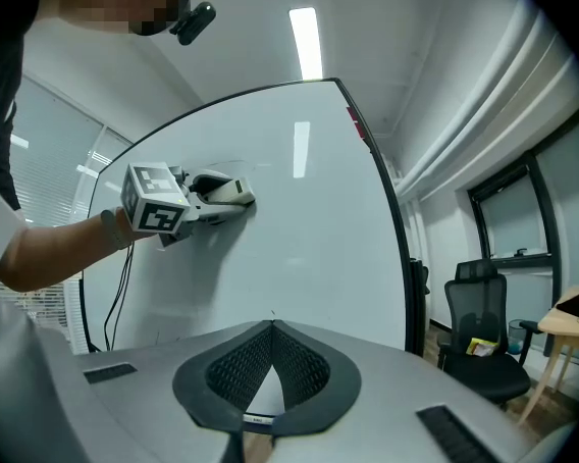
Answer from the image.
Input: Is point x=232, y=116 more remote from the camera than point x=283, y=239? Format: JSON
Output: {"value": true}
Input: need distance point x=283, y=239 to point x=232, y=116
I need it in centimetres. Format: JSON
Output: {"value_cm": 39.2}
Input: Estimate the distance from the camera to point x=185, y=274. I need it in centimetres. Format: JSON
Output: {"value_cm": 28.9}
Input: Point x=398, y=265 or point x=329, y=166, farther from camera? Format: JSON
Output: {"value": "point x=329, y=166"}
Input: how far between point x=231, y=248 and point x=185, y=274
I need it in centimetres. Format: JSON
Output: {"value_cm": 13.2}
Input: distance from camera to point x=251, y=264, in centimetres? Format: JSON
Output: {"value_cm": 28.0}
